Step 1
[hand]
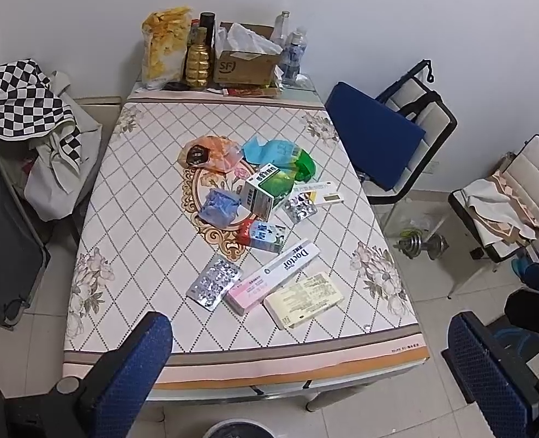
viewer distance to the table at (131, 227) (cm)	65
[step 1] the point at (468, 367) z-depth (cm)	8
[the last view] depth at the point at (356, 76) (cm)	129
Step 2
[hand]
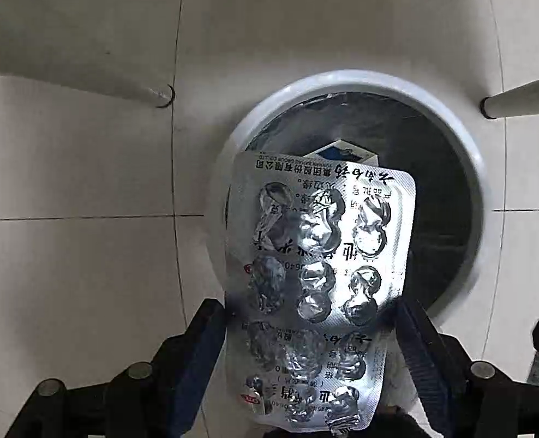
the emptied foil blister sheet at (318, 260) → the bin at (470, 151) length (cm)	21
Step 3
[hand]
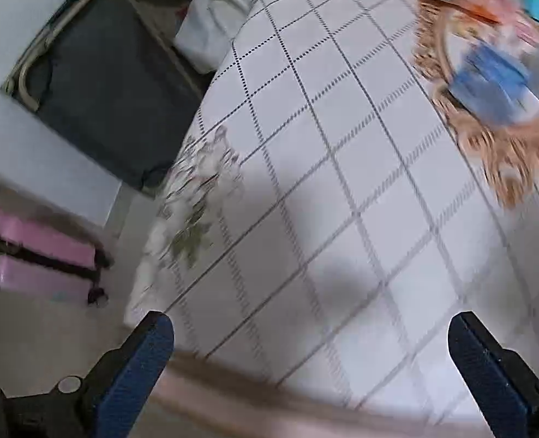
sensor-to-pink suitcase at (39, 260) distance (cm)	84
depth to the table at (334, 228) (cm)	27
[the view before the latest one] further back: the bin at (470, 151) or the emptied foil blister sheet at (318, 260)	bin
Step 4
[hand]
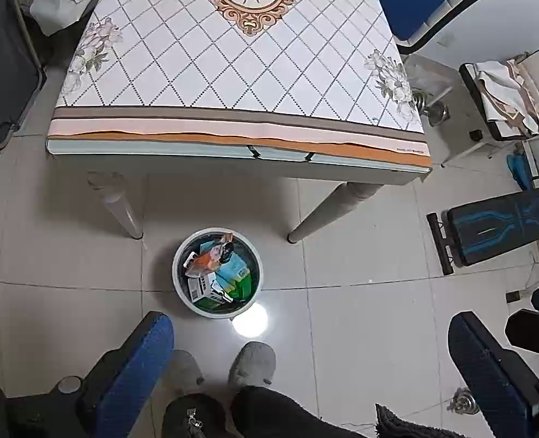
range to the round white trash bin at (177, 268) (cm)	85
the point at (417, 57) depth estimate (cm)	172
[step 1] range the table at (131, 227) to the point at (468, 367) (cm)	67
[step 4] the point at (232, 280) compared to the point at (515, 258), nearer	point at (232, 280)
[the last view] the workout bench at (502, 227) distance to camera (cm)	137
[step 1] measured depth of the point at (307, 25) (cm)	109
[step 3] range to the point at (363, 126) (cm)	29
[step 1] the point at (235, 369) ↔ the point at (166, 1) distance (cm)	113
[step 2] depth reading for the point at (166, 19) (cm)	49
